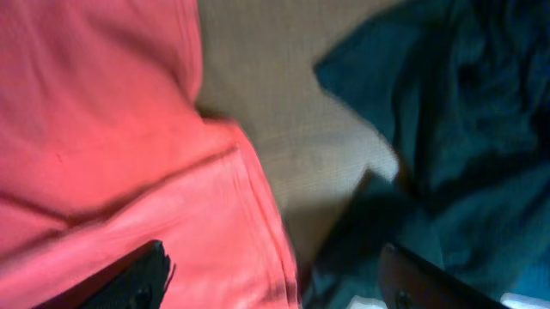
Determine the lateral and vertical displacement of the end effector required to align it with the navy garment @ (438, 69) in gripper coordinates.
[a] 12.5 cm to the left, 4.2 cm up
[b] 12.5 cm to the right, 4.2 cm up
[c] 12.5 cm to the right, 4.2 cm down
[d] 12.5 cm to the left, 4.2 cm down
[b] 12.5 cm to the right, 4.2 cm up

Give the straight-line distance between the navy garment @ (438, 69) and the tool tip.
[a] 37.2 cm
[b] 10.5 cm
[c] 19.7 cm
[c] 19.7 cm

